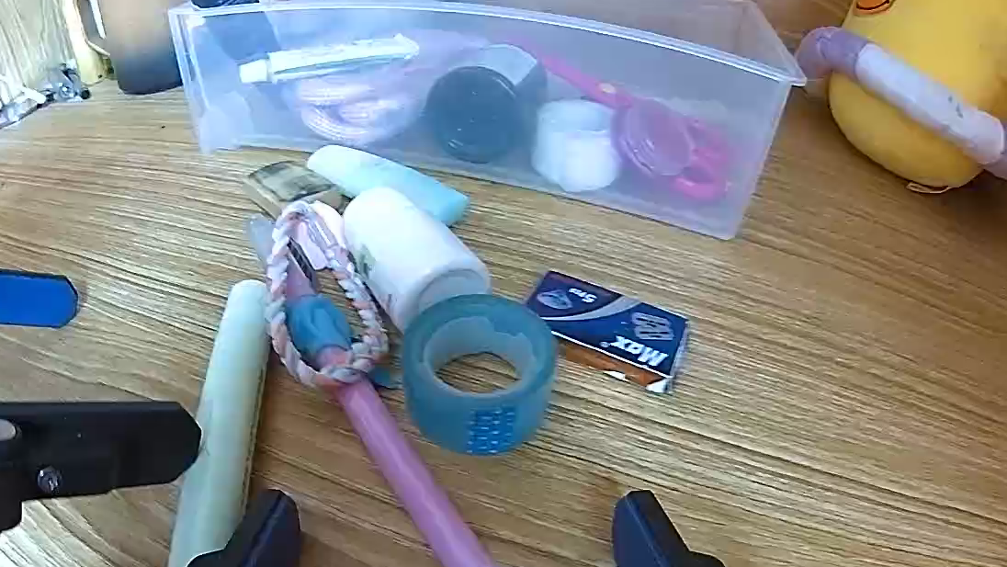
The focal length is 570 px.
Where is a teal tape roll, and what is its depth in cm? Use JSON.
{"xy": [475, 424], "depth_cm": 13.0}
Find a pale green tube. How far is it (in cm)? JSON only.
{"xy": [215, 486], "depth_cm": 11.7}
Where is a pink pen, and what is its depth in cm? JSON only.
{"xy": [455, 544], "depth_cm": 11.3}
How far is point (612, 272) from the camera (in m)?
0.186
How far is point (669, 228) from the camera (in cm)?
20.5
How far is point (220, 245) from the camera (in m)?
0.199
